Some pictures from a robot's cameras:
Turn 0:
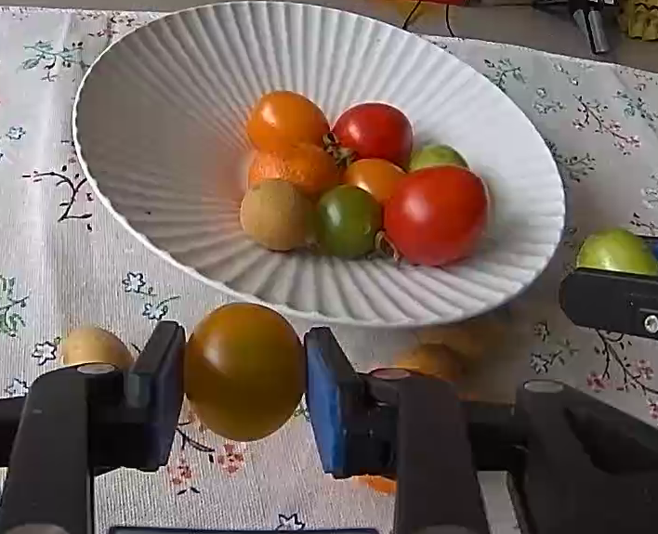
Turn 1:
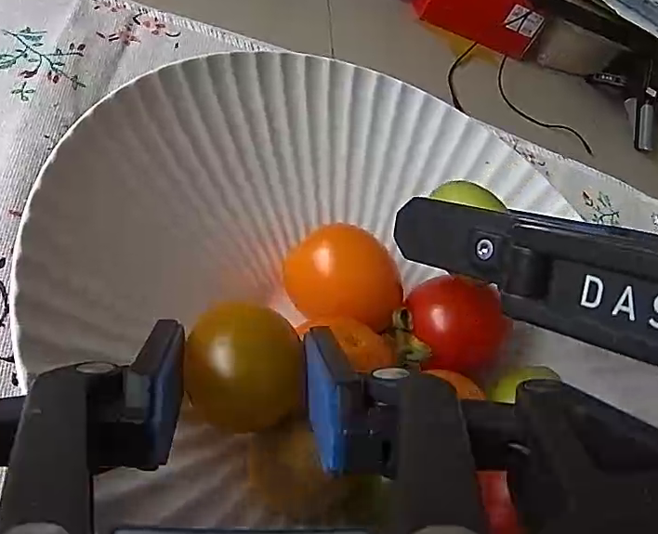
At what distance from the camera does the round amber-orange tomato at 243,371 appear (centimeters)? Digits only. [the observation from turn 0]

14.2

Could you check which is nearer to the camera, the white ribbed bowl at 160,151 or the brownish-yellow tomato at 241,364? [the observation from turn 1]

brownish-yellow tomato

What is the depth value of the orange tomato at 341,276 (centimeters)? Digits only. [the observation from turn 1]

20.0

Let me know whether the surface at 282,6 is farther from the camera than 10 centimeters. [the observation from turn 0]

Yes

